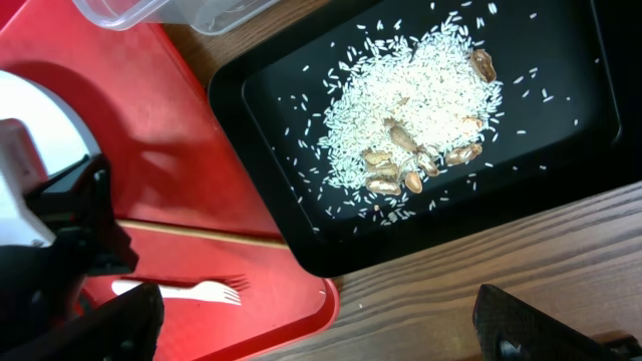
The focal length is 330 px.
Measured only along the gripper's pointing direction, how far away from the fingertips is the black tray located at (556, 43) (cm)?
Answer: 16.9 cm
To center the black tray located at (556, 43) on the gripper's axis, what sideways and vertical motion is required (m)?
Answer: right: 0.162 m, then up: 0.064 m
